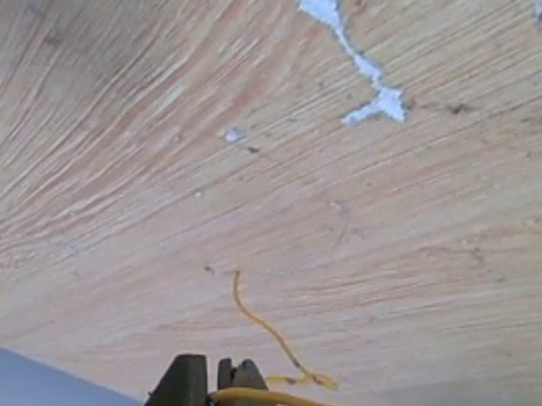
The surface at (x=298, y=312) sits 28 centimetres from the camera.
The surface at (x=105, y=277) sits 30 centimetres from the camera.
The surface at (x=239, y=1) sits 14 centimetres from the camera.
